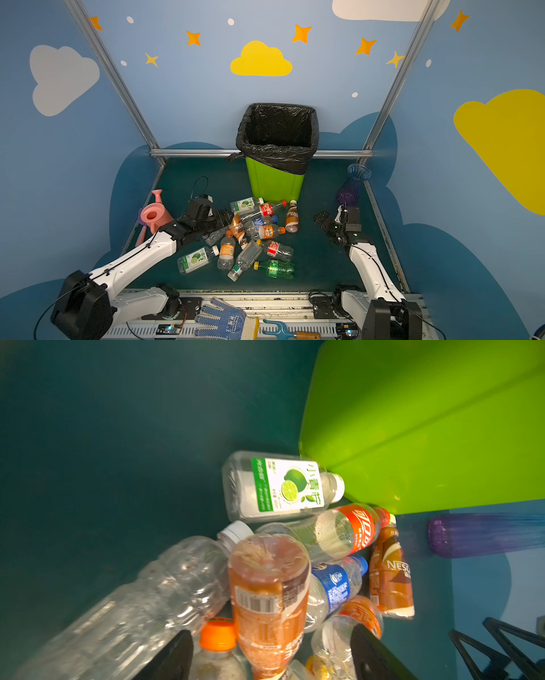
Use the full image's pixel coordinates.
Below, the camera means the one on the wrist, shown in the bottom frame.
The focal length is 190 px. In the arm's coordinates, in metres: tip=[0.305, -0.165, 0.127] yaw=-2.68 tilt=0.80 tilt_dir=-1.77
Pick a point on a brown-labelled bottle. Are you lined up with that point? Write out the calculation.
Brown-labelled bottle: pixel (268, 593)
Going straight down, the gripper lands at: (239, 616)
Offset right in the image: about 0.008 m
Offset up in the image: about 0.016 m
Image right, in the arm's axes = (cos(yaw), sin(yaw)) = (cos(-2.68), sin(-2.68)) = (-0.895, -0.445)
Image up, in the arm's axes = (-sin(yaw), cos(yaw)) = (0.445, -0.895)
Move = offset right * image right + offset up * image up = 0.008 * (-0.895, -0.445) + 0.016 * (0.445, -0.895) = (0.000, -0.018) m
Goal = tip + move = (0.305, -0.165) + (0.000, -0.018) = (0.305, -0.183) m
Distance to move = sqrt(0.000^2 + (-0.018)^2) = 0.018 m
Lined up (within 0.02 m)? 0.018 < 0.02, so yes
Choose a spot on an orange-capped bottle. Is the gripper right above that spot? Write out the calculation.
Orange-capped bottle: pixel (218, 637)
Going straight down, the gripper lands at: (239, 616)
Offset right in the image: about 0.000 m
Offset up in the image: about -0.025 m
Image right, in the arm's axes = (cos(yaw), sin(yaw)) = (cos(-2.68), sin(-2.68)) = (-0.895, -0.445)
Image up, in the arm's axes = (-sin(yaw), cos(yaw)) = (0.445, -0.895)
Move = offset right * image right + offset up * image up = 0.000 * (-0.895, -0.445) + (-0.025) * (0.445, -0.895) = (-0.011, 0.022) m
Goal = tip + move = (0.305, -0.165) + (-0.011, 0.022) = (0.294, -0.143) m
Distance to move = sqrt((-0.011)^2 + 0.022^2) = 0.025 m
Lined up (within 0.02 m)? 0.025 >= 0.02, so no
